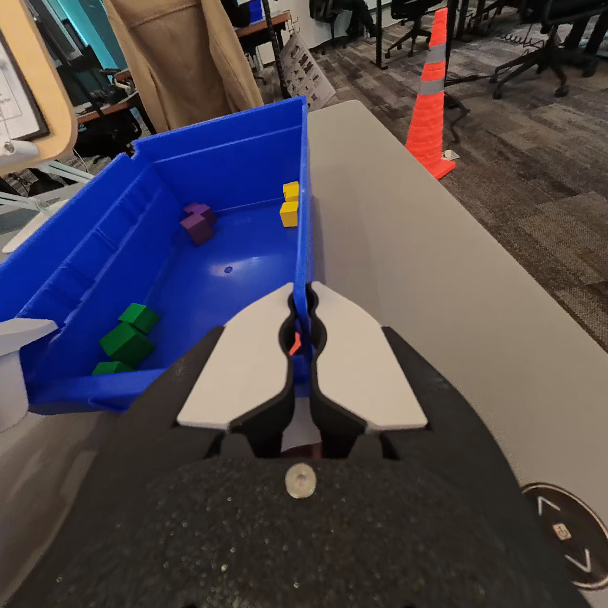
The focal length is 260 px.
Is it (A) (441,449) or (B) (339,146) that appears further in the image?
(B) (339,146)

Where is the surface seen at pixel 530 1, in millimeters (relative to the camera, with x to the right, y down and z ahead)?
(1496, -1997, 1684)

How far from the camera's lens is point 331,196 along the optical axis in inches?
12.85

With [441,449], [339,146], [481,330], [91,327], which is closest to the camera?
[441,449]

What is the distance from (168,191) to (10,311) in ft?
0.729

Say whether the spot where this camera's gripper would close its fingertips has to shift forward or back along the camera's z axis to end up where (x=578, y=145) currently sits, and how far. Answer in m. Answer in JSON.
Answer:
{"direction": "forward", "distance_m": 1.303}

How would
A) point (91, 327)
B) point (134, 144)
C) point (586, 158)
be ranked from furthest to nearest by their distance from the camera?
1. point (586, 158)
2. point (134, 144)
3. point (91, 327)

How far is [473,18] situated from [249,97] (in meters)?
3.939

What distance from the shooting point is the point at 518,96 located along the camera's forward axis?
198.2 centimetres

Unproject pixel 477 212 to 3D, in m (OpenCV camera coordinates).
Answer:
(0.891, -0.471, 1.310)

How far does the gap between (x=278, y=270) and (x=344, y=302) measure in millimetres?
164

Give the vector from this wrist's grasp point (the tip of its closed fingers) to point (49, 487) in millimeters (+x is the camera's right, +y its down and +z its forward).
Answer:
(-175, 136, 33)

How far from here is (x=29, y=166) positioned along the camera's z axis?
33.8cm

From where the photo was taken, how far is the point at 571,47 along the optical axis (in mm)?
2055

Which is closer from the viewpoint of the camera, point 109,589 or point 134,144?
point 109,589

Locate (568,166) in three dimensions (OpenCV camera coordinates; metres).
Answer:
(1.415, -0.735, 1.362)

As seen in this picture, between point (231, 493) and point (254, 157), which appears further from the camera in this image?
point (254, 157)

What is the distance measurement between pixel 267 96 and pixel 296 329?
4363 millimetres

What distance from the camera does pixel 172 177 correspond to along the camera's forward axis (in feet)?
1.068

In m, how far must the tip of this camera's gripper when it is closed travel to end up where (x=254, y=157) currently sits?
0.244

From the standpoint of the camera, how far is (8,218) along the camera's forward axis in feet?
1.860

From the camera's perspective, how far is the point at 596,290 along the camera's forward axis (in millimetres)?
924

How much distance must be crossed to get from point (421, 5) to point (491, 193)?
11.420ft

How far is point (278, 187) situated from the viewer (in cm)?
33.6

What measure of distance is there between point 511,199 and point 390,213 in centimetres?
148.4

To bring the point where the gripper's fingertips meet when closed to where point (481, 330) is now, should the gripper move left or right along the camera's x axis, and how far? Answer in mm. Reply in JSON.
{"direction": "right", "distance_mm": 124}

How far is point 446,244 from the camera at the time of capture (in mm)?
233
